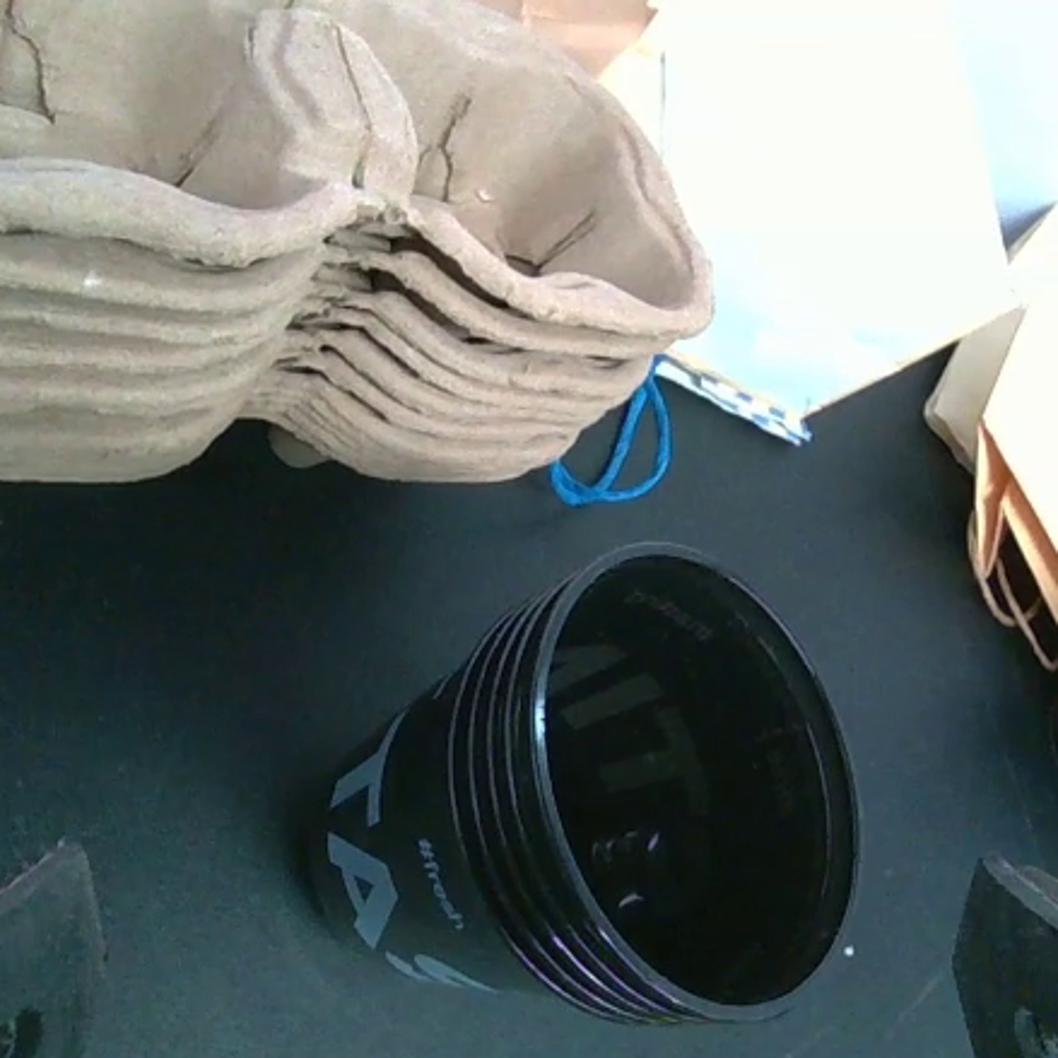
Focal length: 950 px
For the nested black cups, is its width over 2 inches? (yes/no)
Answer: yes
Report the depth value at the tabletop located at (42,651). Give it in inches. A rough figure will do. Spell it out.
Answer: nine inches
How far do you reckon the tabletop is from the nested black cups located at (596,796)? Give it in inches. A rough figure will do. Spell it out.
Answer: five inches
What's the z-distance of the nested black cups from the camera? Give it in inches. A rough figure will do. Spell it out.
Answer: ten inches
